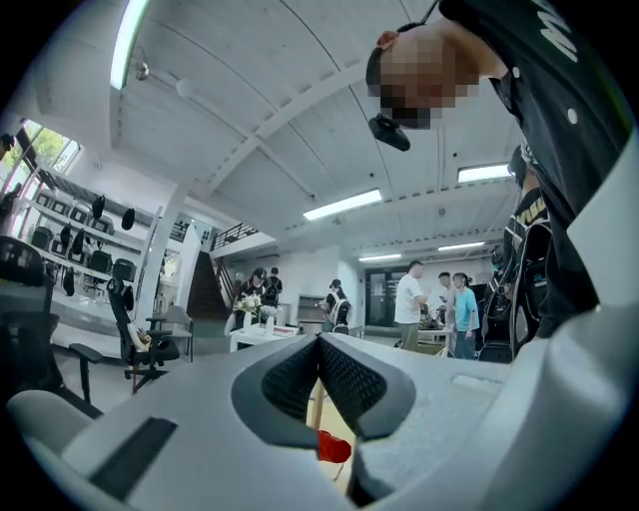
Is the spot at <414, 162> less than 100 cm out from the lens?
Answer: No.
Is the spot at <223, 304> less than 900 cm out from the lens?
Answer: Yes.
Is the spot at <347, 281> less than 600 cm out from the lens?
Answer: Yes.
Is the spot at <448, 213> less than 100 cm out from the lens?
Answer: No.
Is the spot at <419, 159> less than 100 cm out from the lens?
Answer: No.
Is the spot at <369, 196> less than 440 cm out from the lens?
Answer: Yes.
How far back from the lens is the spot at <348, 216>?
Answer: 290 cm.
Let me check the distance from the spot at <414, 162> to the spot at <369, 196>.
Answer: 80 cm.
